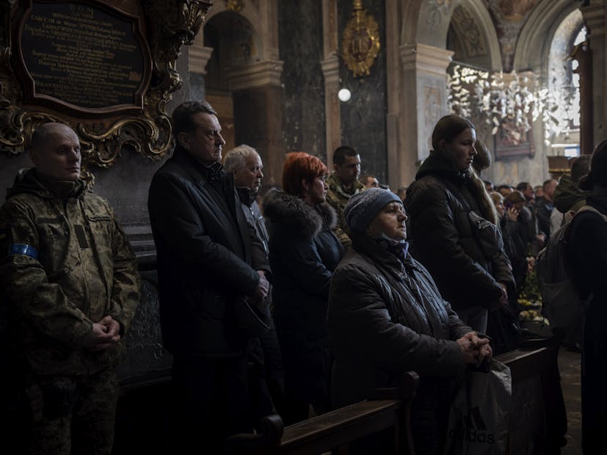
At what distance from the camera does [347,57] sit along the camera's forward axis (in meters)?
13.3

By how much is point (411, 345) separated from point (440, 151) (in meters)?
1.48

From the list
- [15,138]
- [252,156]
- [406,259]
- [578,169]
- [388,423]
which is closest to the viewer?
[388,423]

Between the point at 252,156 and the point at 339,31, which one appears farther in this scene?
the point at 339,31

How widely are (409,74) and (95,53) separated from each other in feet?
31.6

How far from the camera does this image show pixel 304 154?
3.98 metres

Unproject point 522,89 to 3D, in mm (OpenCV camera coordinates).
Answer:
(5538, -3473, 17835)

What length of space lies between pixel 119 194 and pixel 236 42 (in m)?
11.1

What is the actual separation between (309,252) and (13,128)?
1.57 meters

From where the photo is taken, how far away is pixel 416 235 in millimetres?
3665

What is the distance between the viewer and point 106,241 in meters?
2.95

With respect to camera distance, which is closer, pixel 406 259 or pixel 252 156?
pixel 406 259

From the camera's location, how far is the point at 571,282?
3.20 metres

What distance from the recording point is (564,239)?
3226mm

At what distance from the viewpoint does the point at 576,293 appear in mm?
3205

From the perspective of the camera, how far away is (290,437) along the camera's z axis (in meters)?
1.91

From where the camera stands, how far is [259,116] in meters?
14.1

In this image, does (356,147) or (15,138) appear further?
(356,147)

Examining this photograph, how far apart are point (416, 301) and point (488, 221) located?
108 cm

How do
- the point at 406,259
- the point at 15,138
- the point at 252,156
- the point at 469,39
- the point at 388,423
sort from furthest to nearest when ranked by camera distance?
1. the point at 469,39
2. the point at 252,156
3. the point at 15,138
4. the point at 406,259
5. the point at 388,423

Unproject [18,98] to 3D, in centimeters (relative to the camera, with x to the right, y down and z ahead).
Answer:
(-136, -61, 342)

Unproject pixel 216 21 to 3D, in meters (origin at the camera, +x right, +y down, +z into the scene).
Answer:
(-1.72, -4.09, 14.16)

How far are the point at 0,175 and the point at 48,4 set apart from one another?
874mm
